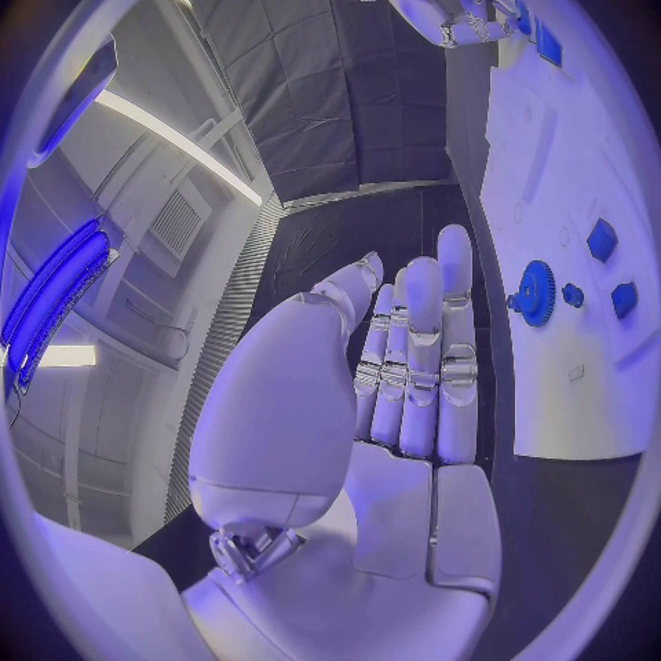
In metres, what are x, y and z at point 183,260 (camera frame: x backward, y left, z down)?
(-1.528, 1.572, -0.596)

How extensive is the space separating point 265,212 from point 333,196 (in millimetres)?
708

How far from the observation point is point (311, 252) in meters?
1.086

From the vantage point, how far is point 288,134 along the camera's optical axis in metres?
0.915

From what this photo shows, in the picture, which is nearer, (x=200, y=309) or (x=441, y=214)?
(x=441, y=214)

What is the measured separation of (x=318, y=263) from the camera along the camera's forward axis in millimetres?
1031

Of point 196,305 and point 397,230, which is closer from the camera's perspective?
point 397,230

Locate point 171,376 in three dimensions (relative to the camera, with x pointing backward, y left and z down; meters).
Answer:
(-1.241, 1.413, 0.311)

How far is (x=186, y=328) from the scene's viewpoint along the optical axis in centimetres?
136.1

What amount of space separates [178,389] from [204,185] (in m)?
1.749

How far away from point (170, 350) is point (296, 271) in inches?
53.55

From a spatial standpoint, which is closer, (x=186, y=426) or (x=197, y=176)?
(x=186, y=426)

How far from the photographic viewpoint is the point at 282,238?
48.76 inches

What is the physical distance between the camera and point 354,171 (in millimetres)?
1089

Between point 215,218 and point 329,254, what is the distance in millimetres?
1725

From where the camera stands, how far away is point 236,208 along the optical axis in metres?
1.840

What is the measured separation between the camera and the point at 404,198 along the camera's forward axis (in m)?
1.026

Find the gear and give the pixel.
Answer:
(539, 292)
